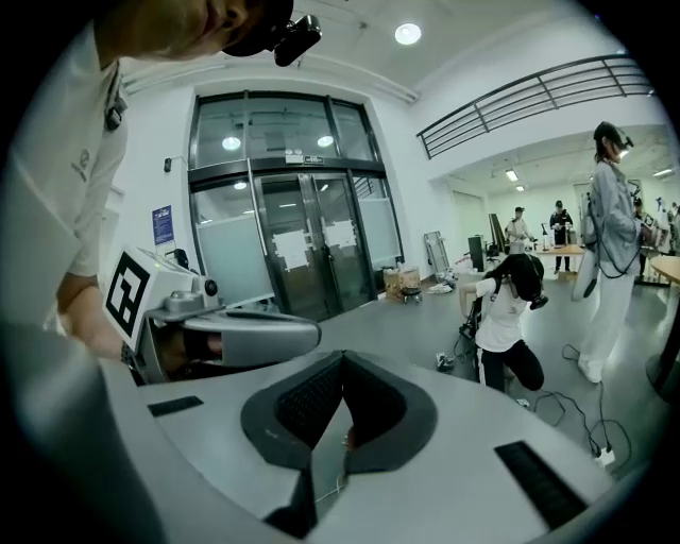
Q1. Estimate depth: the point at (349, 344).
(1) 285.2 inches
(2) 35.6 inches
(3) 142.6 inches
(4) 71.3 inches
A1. (4) 71.3 inches

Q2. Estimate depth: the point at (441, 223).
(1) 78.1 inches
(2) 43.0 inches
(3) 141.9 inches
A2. (3) 141.9 inches

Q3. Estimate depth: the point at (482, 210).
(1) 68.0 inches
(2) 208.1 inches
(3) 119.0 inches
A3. (2) 208.1 inches

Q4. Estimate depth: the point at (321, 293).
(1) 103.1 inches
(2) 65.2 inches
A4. (1) 103.1 inches

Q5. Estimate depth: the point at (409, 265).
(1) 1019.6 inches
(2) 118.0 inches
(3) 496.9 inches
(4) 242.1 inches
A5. (2) 118.0 inches

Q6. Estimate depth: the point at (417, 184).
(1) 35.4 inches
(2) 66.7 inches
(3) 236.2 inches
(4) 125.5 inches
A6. (4) 125.5 inches

